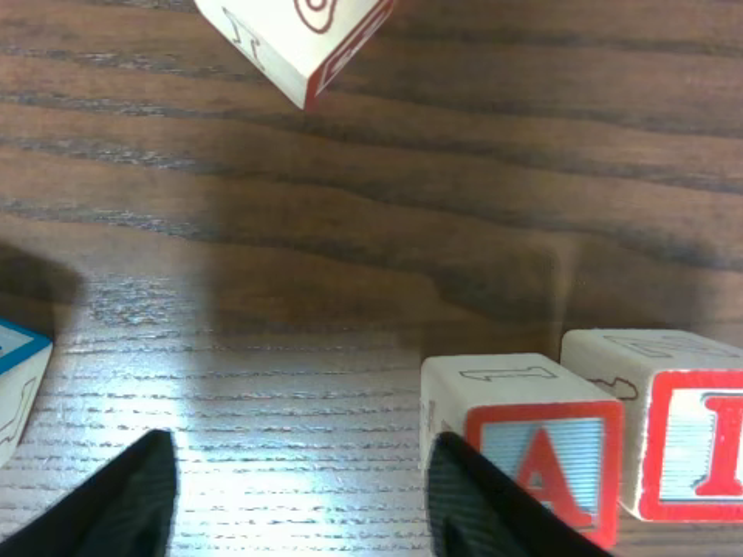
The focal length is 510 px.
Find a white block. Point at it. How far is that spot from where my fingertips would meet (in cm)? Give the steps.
Where the fingertips would meet: at (293, 456), depth ≈ 9.5 cm
White block: at (701, 389), depth ≈ 8.9 cm
Ahead = object depth − fingertip depth = 8.9 − 9.5 = -0.6 cm
Right of the fingertips ≈ 7.3 cm
Down from the fingertips ≈ -1.4 cm
Total distance = √(ahead² + right² + down²) = √((-0.6)² + 7.3² + (-1.4)²) = 7.5 cm
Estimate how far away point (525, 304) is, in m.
0.117
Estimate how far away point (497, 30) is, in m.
0.108
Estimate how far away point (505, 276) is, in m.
0.116
